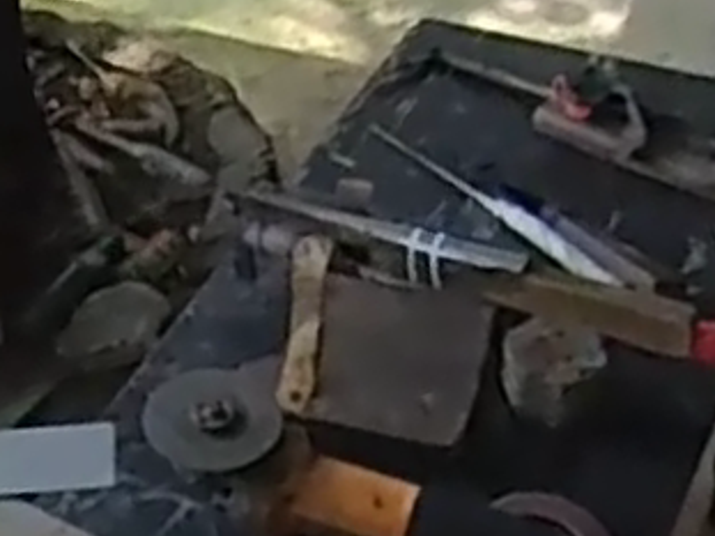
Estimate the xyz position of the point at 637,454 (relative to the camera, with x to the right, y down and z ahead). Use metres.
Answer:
(0.209, 0.141, 1.217)

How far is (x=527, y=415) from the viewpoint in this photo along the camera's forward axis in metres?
1.185

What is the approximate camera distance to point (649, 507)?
3.986 ft

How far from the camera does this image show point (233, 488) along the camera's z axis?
3.495ft

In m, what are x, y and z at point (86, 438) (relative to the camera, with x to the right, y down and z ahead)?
(-0.169, 0.107, 0.935)

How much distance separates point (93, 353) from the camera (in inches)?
73.05

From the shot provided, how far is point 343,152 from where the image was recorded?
4.703ft

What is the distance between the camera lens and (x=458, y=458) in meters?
1.148

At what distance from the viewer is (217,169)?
2165 millimetres

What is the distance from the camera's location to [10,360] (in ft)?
5.963

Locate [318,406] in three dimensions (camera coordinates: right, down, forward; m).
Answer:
(-0.032, 0.106, 1.177)

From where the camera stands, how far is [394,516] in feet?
3.416
